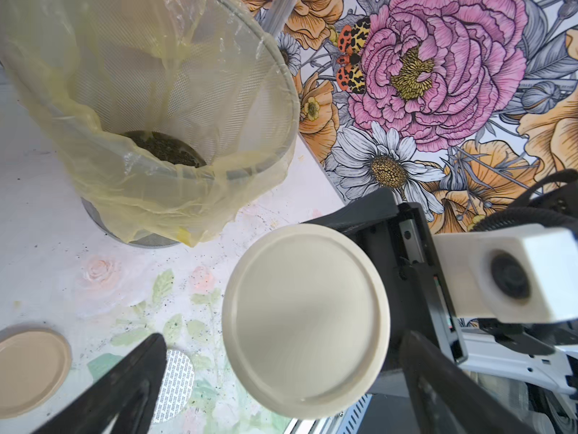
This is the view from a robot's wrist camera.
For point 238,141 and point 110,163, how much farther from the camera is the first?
About 21.8 cm.
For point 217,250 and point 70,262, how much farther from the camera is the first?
About 12.1 cm.
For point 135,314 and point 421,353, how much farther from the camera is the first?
About 28.0 cm.
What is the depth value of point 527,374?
I'd estimate 36.4 cm.
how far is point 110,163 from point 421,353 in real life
That's roughly 20.0 cm.
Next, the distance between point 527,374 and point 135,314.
I'd say 58.3 cm.
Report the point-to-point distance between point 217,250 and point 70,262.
That's roughly 21.2 cm.
